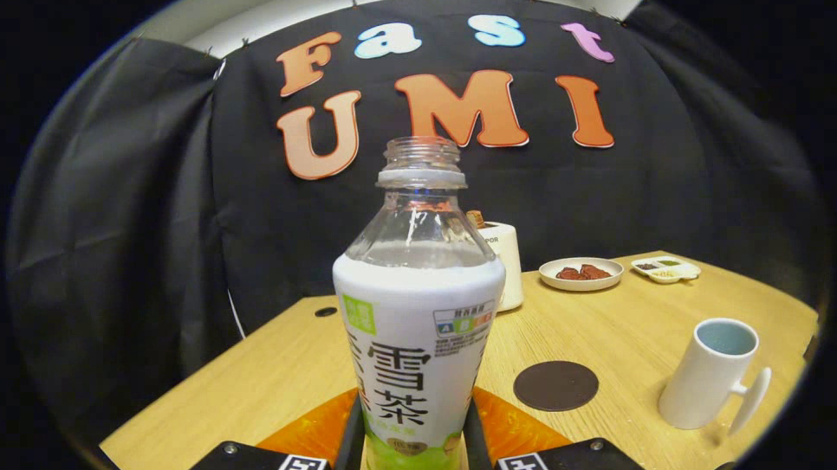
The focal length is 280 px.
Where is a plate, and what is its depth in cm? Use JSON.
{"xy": [580, 273], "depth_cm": 51.1}
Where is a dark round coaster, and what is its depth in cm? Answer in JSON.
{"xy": [555, 385], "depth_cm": 23.7}
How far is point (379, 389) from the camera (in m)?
0.09
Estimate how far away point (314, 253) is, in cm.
79.3
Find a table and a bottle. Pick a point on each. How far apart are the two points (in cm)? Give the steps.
Table: pixel (269, 381), depth: about 30.7 cm
Bottle: pixel (418, 330), depth: about 7.9 cm
Difference in the image plane: about 23.7 cm
Depth difference = 30.7 - 7.9 = 22.8 cm
Straight-line distance = sqrt(difference in the image plane^2 + depth difference^2) = sqrt(23.7^2 + 22.8^2) = 32.9 cm
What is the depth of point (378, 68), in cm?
62.6
